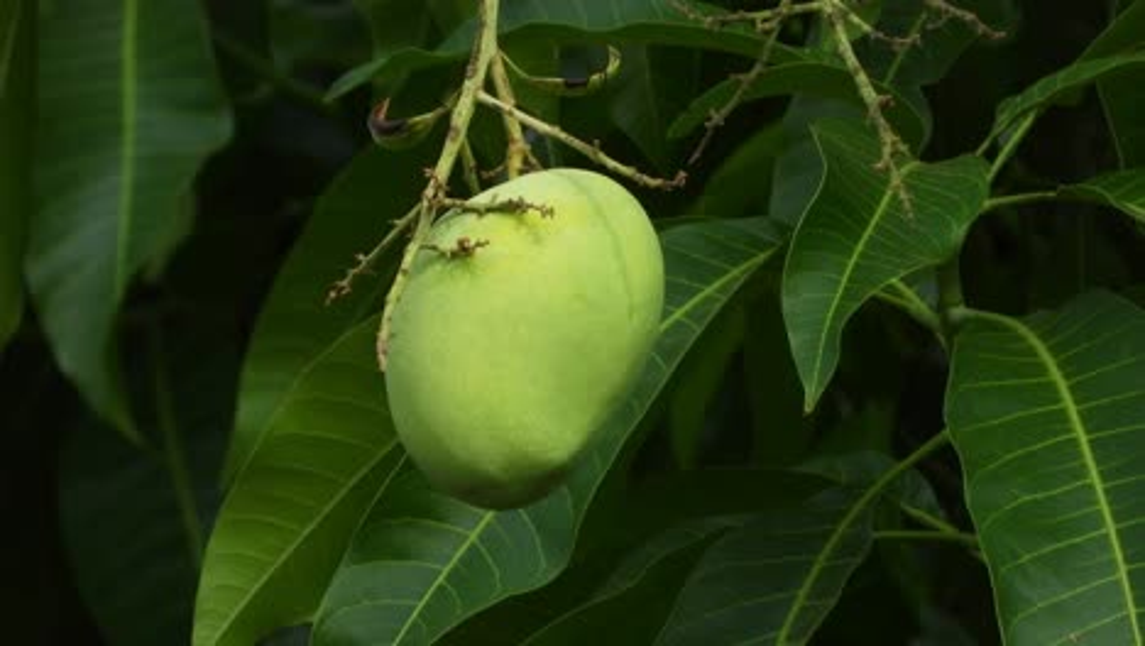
Looking at the unripe mango fruit, how wide is it in cm? Answer in JSON.

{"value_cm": 7.0}

How long is the twig at 583,148, as best you can tell in cm? Answer in JSON.

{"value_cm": 6.6}

How far does the unripe mango fruit lie from the point of view of this shot in cm? Answer in JSON.

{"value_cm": 96.6}

